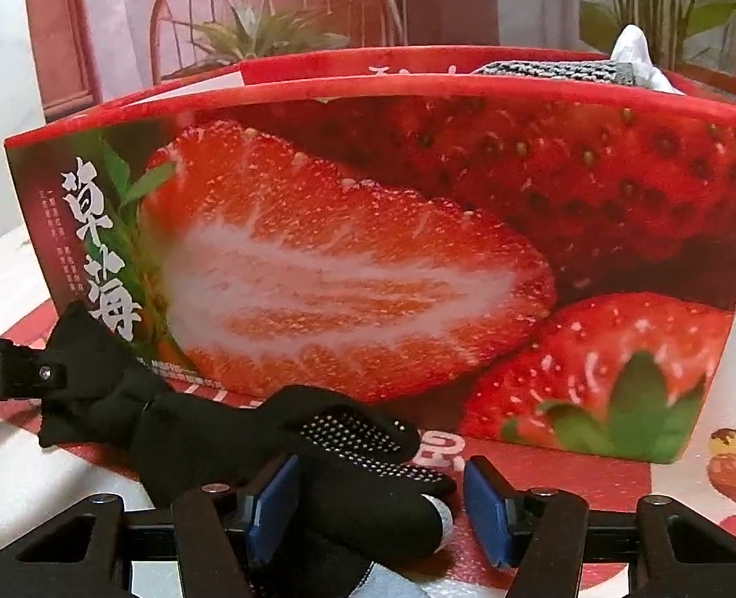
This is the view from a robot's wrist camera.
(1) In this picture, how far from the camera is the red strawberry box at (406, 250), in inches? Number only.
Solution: 6.2
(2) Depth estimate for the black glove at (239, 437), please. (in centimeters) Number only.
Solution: 16.3
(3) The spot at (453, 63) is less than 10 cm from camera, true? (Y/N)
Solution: N
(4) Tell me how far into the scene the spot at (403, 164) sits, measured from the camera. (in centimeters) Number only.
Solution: 14.4
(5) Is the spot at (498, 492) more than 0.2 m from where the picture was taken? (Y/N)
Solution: N
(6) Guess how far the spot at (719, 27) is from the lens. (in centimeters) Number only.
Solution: 40.6
